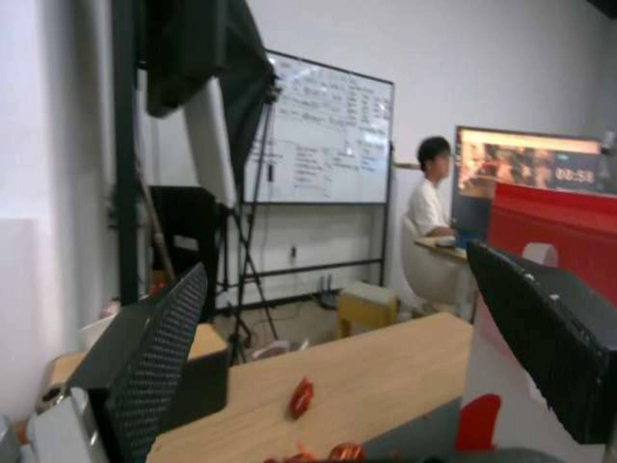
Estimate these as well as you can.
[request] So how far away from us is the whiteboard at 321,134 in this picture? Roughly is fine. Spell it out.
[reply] two hundred sixty centimetres
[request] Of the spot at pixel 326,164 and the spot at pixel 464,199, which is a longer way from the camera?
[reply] the spot at pixel 326,164
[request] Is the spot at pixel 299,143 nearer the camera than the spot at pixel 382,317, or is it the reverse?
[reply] the spot at pixel 382,317
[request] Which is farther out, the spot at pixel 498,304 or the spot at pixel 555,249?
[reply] the spot at pixel 555,249
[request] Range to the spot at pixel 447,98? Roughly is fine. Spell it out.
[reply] three hundred thirty-six centimetres
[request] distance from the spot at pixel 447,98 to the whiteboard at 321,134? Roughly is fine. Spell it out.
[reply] one hundred sixty-six centimetres
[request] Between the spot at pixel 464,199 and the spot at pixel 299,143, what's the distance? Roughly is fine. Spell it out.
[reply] one hundred thirty-nine centimetres
